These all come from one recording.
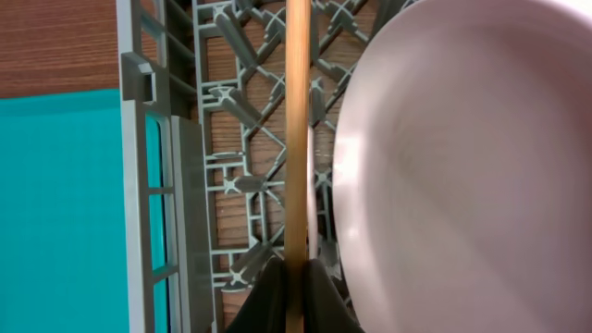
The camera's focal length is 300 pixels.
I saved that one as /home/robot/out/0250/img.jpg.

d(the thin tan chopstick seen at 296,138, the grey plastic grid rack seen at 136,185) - 12.6 centimetres
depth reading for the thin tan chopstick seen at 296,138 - 8.4 centimetres
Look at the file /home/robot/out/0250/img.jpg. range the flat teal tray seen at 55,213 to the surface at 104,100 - 11.8 centimetres
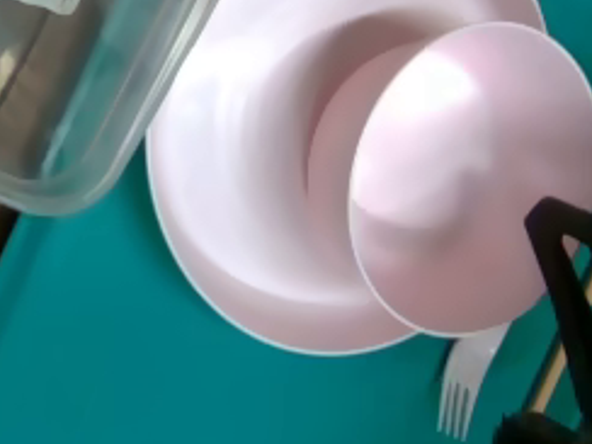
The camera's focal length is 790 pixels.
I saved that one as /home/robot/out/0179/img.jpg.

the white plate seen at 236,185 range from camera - 31.7 centimetres
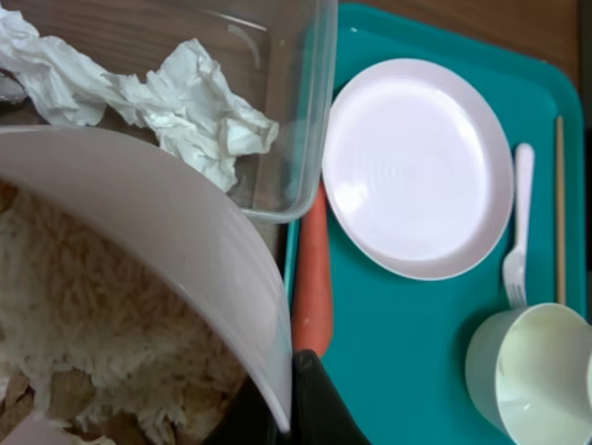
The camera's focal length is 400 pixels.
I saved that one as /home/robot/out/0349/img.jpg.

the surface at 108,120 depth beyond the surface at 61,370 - 15.5 centimetres
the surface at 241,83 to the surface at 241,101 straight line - 4.0 centimetres
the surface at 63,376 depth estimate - 12.4 centimetres
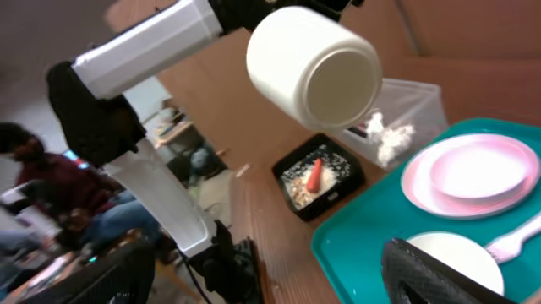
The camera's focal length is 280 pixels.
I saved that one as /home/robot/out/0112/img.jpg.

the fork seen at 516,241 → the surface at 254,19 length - 42.0 centimetres
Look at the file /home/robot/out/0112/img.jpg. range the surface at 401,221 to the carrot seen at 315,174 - 28.4 centimetres
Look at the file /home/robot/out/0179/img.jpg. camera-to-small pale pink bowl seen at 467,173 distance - 37.1 centimetres
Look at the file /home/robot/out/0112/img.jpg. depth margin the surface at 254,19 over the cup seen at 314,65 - 17.5 centimetres
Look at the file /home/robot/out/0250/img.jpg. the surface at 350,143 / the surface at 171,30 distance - 16.6 centimetres
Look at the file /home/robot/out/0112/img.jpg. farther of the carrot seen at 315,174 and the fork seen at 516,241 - the carrot
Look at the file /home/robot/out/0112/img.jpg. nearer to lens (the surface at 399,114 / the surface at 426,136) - the surface at 426,136
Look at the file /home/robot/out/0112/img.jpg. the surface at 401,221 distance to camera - 46.7 centimetres
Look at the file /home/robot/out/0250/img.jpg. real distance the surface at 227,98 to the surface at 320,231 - 12.9 centimetres
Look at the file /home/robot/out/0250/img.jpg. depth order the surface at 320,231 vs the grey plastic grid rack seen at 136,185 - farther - the surface at 320,231
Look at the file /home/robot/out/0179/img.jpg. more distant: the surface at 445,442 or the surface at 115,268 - the surface at 445,442
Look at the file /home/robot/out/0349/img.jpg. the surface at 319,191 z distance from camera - 30.5 centimetres
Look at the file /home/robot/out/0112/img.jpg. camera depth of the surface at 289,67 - 15.4 centimetres
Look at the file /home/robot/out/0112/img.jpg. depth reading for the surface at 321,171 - 73.9 centimetres
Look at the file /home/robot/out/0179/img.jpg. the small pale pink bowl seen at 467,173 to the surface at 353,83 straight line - 7.5 centimetres
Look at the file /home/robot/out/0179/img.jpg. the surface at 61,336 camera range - 29.8 centimetres
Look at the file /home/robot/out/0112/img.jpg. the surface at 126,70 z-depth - 32.8 centimetres
